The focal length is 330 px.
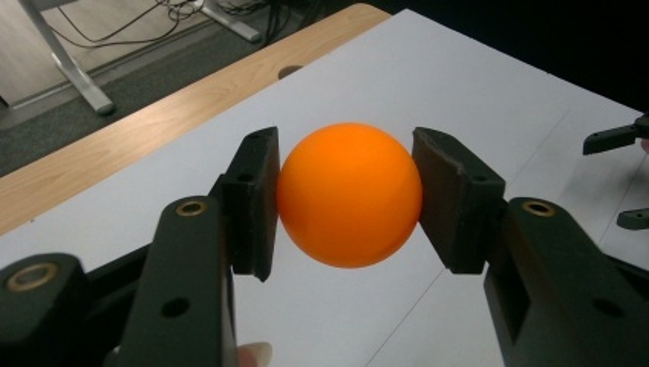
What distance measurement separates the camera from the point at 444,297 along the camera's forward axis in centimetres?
27.6

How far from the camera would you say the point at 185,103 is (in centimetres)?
44.5

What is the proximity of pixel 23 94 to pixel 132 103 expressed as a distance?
47.6 centimetres

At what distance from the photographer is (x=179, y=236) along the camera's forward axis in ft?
0.223

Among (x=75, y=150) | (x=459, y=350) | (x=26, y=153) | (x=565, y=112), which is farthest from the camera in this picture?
(x=26, y=153)

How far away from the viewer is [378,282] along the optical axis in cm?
28.1

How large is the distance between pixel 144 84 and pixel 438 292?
1.616m

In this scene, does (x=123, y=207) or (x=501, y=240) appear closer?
(x=501, y=240)

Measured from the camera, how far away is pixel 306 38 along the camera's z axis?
0.551 m

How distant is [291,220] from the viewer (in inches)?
4.07

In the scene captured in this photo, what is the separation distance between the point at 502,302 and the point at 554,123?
435 millimetres

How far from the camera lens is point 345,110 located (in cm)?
41.4

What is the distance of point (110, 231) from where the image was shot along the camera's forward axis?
0.302 metres

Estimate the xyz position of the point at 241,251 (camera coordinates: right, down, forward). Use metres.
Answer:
(-0.022, 0.018, 0.088)

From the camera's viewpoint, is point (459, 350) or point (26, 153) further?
point (26, 153)

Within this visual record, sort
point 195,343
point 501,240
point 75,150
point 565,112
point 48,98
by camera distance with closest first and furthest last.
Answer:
point 195,343
point 501,240
point 75,150
point 565,112
point 48,98

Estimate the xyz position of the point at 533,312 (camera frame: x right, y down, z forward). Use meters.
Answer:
(0.039, 0.024, 0.062)

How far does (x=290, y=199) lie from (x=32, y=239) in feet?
1.051

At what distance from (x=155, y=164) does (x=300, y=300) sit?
8.43 inches

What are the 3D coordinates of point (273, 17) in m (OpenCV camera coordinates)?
(-0.284, -0.949, 1.891)

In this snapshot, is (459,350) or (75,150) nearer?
(459,350)

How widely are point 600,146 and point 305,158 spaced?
0.362m

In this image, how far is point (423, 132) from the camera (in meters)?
0.112
